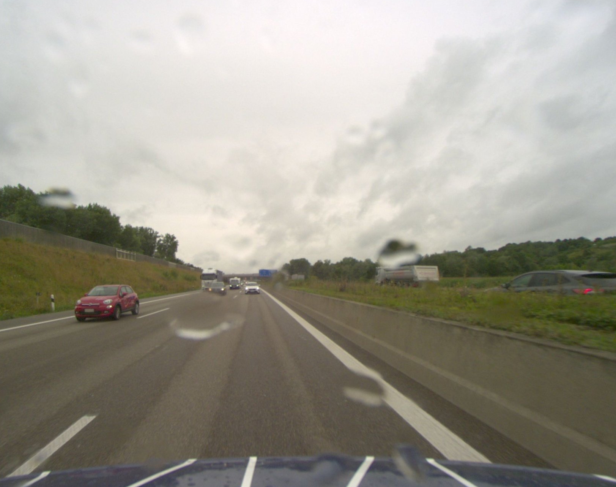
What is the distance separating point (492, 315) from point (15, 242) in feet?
129

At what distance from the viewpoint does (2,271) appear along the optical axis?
76.9 ft

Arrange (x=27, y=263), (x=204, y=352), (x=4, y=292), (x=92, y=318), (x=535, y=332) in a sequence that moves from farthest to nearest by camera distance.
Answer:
(x=27, y=263) > (x=4, y=292) > (x=92, y=318) > (x=204, y=352) > (x=535, y=332)

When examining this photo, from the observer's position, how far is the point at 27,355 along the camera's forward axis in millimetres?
7339

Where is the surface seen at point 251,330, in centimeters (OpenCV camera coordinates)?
(-197, 293, 1123)

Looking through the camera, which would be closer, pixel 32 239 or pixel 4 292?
pixel 4 292

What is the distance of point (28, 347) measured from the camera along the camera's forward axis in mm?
8368

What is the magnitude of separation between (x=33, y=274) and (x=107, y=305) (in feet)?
64.6

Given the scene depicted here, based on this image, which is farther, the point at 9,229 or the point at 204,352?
the point at 9,229

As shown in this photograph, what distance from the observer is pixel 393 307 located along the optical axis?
899 centimetres

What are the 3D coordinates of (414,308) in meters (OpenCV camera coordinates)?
(2.55, 1.65, 9.01)

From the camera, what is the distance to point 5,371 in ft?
19.4

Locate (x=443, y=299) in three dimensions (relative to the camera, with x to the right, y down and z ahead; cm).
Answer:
(385, 169, 1080)

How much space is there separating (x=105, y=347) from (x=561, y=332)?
945cm

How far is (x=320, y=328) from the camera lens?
11503 mm

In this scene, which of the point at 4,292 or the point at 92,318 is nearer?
the point at 92,318

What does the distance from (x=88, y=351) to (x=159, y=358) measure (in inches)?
98.5

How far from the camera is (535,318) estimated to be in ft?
18.9

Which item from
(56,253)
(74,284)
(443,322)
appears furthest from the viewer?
(56,253)

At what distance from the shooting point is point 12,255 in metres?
26.9

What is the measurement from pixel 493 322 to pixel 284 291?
22.7m

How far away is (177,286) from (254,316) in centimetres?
5798

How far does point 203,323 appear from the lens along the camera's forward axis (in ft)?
43.5
